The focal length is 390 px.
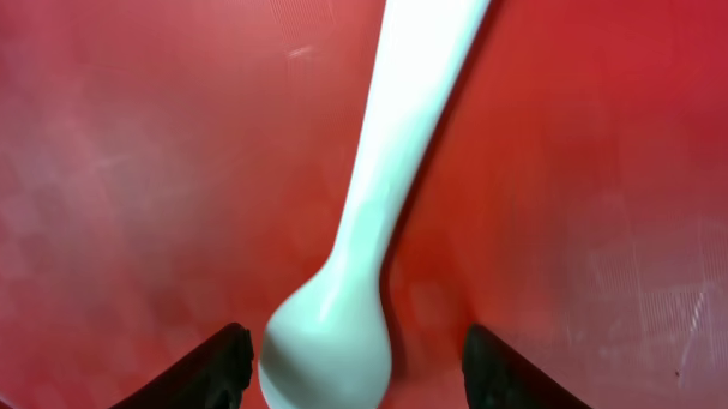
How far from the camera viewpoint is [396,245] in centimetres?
9.7

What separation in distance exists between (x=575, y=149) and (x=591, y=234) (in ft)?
0.066

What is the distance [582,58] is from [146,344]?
14.0 cm

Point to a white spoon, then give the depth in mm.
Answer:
[383, 202], 88 mm

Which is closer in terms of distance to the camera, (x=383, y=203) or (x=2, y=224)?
(x=383, y=203)

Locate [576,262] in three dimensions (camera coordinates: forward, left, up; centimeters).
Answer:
(9.1, -4.9, -1.3)

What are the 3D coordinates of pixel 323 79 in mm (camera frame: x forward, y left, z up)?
(90, 9, 29)

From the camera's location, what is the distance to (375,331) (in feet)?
0.321

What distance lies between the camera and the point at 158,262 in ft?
0.361

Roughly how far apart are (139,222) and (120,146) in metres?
0.021

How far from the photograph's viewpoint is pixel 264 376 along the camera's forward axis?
104 mm

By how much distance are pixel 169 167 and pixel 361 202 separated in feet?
0.175

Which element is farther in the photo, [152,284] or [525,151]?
[152,284]

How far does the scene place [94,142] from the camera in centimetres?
10.4

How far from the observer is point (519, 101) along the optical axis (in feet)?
0.275

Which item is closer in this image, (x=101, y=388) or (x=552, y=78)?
(x=552, y=78)

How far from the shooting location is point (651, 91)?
0.260 feet

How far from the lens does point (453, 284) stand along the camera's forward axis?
97 mm
